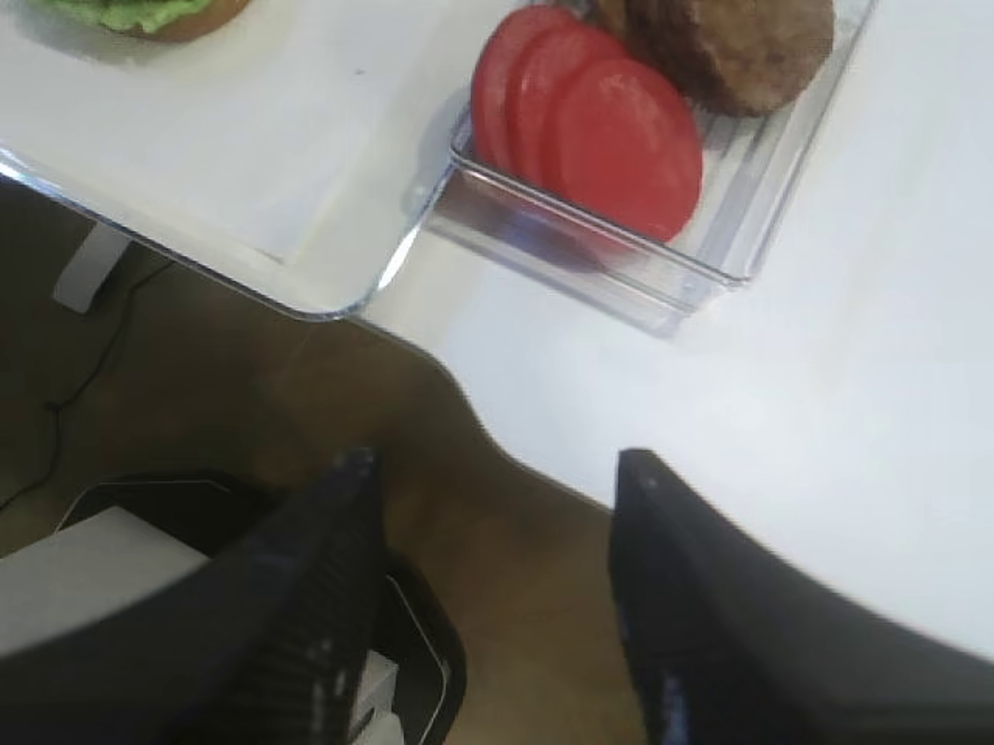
### What two moves in the plane perpendicular to the gripper's axis would put the TCP in line with the hamburger at x=135, y=24?
A) right by 6.3 inches; up by 3.0 inches B) left by 6.3 inches; down by 3.0 inches C) right by 6.3 inches; down by 3.0 inches D) left by 6.3 inches; up by 3.0 inches
D)

### How far would my fingertips travel in a straight line to get to the red tomato slice at x=623, y=154?
A) 8.8 inches B) 4.1 inches
A)

### If the hand keeps moving straight where it points, how far until the fingertips are level with the hamburger at x=135, y=24?
A) 10.5 inches B) 22.4 inches C) 48.1 inches D) 4.9 inches
A)

